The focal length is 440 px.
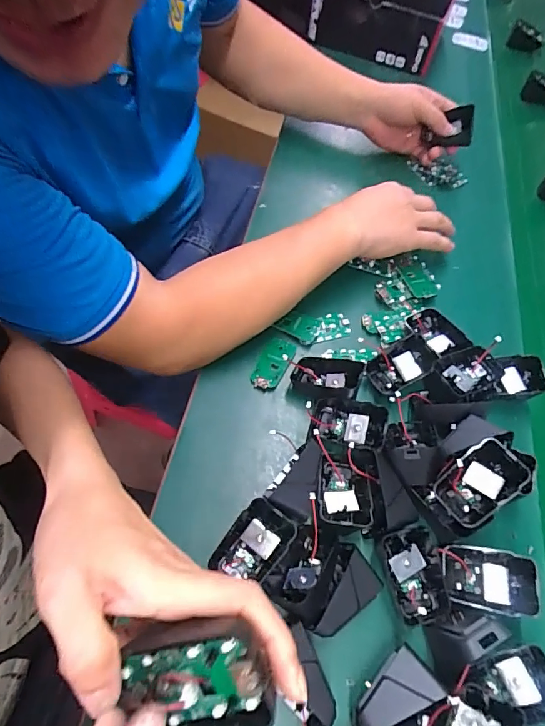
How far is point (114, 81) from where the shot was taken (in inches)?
14.15

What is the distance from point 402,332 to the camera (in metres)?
0.493

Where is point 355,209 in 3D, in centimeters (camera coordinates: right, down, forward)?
(9.4, -17.3, 49.2)

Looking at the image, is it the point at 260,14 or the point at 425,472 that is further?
the point at 260,14

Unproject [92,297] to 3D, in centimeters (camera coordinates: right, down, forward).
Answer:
(-14.2, -5.2, 34.6)

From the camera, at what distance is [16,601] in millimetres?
285

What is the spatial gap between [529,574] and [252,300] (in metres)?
0.329

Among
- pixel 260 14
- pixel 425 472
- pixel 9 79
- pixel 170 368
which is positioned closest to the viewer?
pixel 9 79

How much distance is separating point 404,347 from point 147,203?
0.317 meters

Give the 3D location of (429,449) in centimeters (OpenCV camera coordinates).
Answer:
(13.2, 7.3, 36.9)

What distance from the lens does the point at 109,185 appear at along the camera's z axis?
403 millimetres

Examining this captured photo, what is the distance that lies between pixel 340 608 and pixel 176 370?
250 mm

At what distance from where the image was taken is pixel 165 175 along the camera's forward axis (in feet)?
1.662

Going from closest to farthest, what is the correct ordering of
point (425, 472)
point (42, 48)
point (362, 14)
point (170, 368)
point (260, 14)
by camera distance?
point (42, 48) < point (425, 472) < point (170, 368) < point (260, 14) < point (362, 14)

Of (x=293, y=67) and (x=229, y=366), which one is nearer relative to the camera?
(x=229, y=366)

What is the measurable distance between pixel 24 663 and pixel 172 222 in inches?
19.52

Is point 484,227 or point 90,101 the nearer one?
point 90,101

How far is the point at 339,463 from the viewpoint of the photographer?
40.7 centimetres

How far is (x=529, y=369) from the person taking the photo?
45.3 cm

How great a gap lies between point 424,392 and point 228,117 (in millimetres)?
1079

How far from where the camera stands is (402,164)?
67.6 cm

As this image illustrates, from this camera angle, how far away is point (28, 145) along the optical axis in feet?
1.012

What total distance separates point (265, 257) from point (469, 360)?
23.2 centimetres
